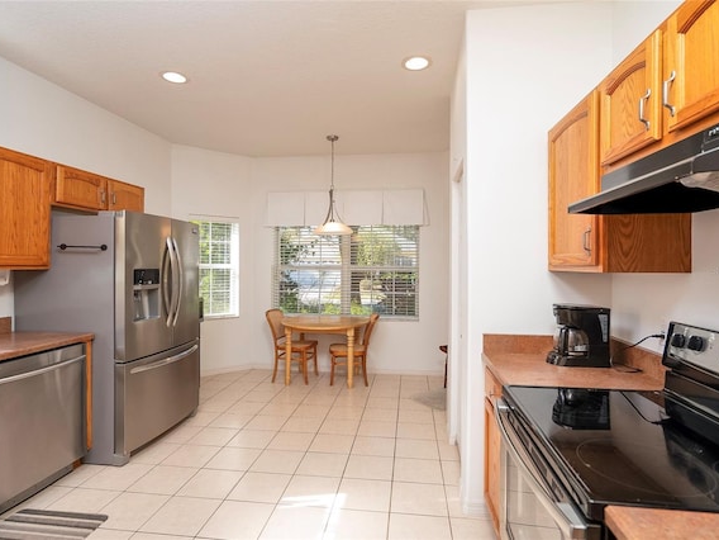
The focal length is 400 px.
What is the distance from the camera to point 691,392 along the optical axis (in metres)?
1.47

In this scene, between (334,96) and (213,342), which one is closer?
(334,96)

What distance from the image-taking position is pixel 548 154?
216cm

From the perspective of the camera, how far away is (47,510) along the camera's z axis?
7.39ft

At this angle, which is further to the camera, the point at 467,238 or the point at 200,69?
the point at 200,69

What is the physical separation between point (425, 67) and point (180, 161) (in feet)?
10.7

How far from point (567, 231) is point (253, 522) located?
7.24 feet

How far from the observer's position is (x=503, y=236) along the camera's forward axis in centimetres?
224

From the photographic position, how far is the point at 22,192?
258cm

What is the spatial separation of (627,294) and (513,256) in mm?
570

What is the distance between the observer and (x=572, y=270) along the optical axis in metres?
1.92

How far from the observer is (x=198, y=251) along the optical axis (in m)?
3.66

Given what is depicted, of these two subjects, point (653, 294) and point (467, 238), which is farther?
point (467, 238)

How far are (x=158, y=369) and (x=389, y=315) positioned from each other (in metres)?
2.88

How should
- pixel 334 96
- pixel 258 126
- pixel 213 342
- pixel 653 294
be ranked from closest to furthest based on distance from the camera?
pixel 653 294 < pixel 334 96 < pixel 258 126 < pixel 213 342

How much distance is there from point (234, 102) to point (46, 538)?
3218 mm

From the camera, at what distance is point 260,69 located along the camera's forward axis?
114 inches

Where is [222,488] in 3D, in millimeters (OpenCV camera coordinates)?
(-855, 1357, 2495)

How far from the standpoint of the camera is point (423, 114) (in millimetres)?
3786

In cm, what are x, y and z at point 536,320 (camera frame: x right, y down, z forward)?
(96, 27, 223)

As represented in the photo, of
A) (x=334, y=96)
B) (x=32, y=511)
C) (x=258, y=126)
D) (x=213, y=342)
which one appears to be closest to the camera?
(x=32, y=511)

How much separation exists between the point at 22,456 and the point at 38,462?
12 cm

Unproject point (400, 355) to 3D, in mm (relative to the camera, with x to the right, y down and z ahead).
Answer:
(515, 1079, 5118)
